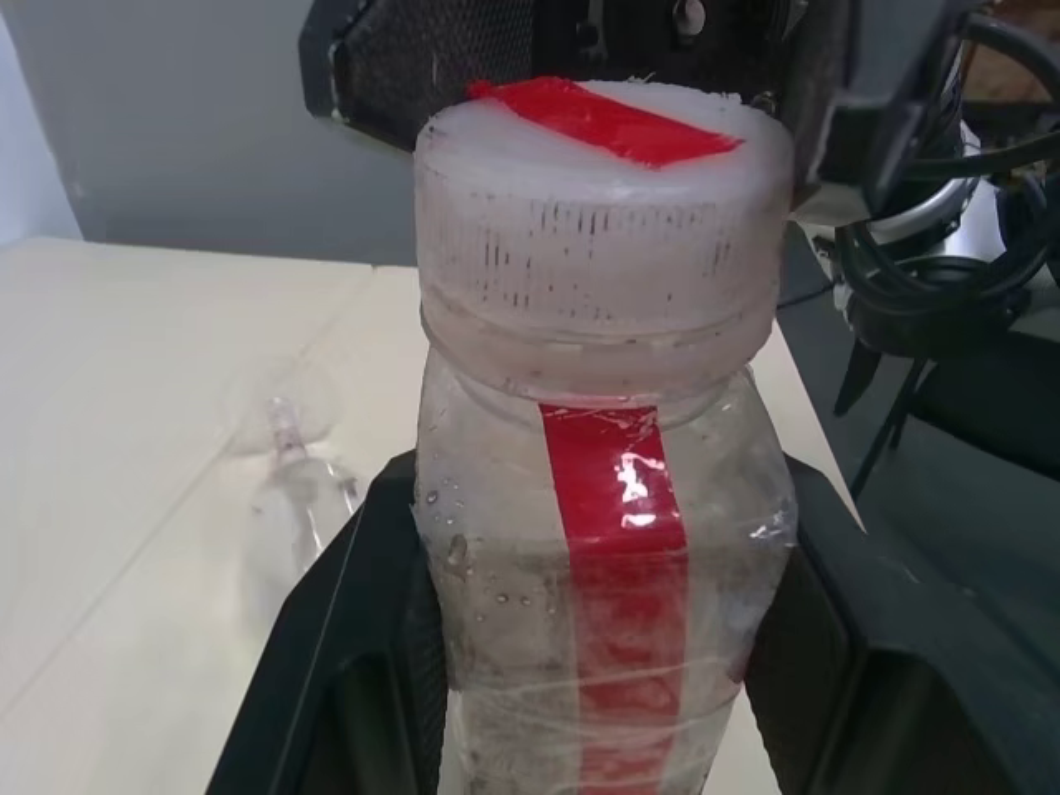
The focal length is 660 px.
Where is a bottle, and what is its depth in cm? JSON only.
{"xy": [605, 497], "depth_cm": 6.1}
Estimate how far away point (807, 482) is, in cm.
7.4
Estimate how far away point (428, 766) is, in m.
0.07
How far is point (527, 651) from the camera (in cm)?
6.7
